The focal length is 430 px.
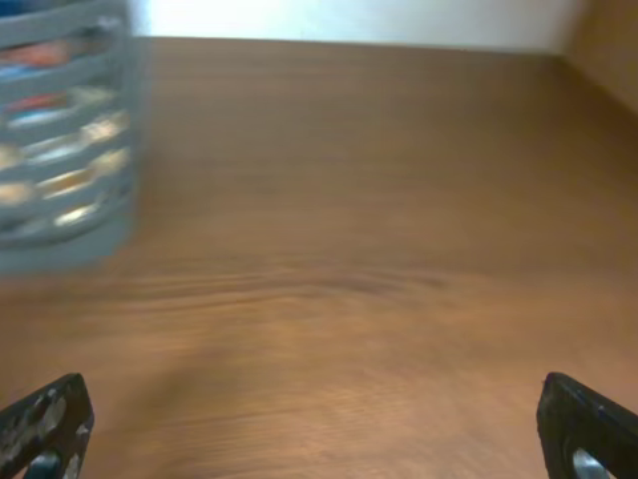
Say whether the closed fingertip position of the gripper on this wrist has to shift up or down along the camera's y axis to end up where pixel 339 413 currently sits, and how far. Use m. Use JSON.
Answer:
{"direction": "down", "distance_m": 0.060}

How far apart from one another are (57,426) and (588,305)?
33.6 cm

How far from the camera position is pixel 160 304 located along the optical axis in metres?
0.267

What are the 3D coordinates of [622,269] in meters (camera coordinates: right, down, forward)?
(0.244, 0.024, 0.344)

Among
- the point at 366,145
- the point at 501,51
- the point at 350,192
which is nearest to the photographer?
the point at 350,192

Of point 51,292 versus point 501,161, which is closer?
point 51,292

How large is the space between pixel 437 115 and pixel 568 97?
21.4 cm

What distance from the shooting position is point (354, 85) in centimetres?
50.5

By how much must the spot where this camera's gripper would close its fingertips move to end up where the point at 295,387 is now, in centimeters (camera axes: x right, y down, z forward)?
(-1.2, 4.8, 14.5)

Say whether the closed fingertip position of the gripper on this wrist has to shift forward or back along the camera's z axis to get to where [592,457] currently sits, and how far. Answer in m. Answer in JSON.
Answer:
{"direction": "back", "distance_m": 0.018}

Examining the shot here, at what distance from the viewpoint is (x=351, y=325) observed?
0.274 m

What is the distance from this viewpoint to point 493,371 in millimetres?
264

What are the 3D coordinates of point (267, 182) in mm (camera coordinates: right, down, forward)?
(-43, -47, 361)

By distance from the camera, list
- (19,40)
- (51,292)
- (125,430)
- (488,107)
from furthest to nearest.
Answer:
(488,107) > (51,292) > (125,430) > (19,40)

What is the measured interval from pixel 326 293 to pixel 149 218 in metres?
0.142

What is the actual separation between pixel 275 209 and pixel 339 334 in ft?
0.390

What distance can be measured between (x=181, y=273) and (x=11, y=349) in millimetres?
100

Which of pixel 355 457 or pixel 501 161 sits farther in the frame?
pixel 501 161

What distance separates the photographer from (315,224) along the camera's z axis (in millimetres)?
334

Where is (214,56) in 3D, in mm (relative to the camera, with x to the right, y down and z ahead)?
(-125, -219, 514)

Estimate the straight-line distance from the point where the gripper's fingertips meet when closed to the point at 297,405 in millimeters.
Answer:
150

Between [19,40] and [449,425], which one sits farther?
[449,425]

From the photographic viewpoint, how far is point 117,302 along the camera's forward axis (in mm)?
263

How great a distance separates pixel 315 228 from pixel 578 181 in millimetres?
279

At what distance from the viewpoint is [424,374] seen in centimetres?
25.7

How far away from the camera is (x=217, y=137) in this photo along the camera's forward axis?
0.397 m

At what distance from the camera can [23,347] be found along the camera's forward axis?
236mm
